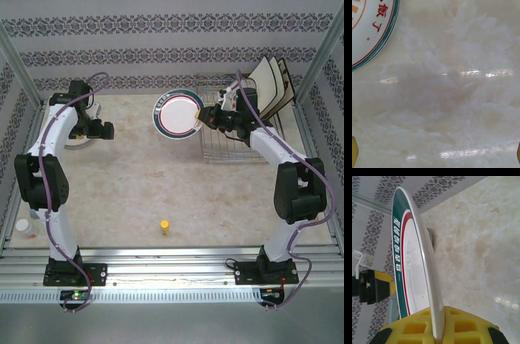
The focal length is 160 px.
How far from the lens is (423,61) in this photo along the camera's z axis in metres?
0.217

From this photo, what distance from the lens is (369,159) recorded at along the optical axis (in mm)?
236

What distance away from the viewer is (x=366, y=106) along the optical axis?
0.223m

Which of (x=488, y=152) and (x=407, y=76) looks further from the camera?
(x=488, y=152)

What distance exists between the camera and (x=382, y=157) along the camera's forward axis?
0.236m

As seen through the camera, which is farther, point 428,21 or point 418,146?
point 418,146

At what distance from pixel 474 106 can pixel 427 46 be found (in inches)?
4.17

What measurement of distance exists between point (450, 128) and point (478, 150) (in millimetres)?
57

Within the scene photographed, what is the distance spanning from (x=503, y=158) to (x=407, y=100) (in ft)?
0.568

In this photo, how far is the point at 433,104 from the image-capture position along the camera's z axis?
227mm

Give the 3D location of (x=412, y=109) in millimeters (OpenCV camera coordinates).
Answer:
(-33, 35, 227)

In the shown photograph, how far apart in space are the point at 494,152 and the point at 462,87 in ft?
0.376

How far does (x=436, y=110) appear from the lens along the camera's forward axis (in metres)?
0.229

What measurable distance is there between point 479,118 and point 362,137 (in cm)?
17.1

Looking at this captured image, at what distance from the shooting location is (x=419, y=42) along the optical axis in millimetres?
213

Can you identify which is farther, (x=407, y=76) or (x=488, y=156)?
(x=488, y=156)

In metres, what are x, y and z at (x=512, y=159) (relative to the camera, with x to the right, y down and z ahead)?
(0.119, 0.117, 0.246)

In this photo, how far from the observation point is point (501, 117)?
0.235 m

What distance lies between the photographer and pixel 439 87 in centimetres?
22.3

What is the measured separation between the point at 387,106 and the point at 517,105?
185 millimetres

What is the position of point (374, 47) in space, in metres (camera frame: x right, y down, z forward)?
(-0.069, -0.041, 0.183)
